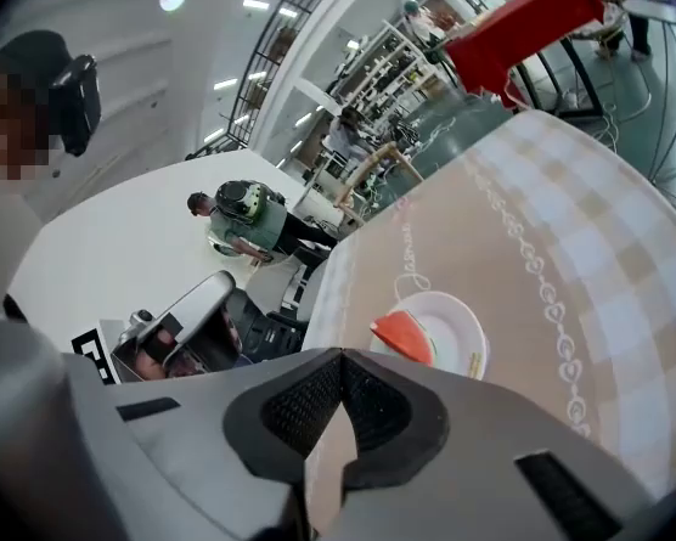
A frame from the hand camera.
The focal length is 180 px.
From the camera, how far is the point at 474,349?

About 0.5 feet

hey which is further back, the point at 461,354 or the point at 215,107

The point at 215,107

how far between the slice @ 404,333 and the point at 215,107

About 22.7 feet

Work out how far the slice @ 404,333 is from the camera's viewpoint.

About 0.6 feet

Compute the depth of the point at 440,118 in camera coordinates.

About 6.1 feet

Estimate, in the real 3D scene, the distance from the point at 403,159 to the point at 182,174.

About 10.1 feet

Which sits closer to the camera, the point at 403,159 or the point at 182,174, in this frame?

The point at 403,159

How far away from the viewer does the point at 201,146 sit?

About 14.6 feet

